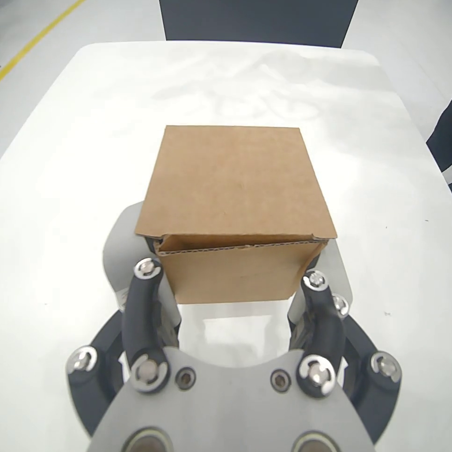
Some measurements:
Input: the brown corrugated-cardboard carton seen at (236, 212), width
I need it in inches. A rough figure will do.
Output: 3 in
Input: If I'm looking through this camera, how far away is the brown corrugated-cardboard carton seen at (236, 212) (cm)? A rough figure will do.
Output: 10 cm
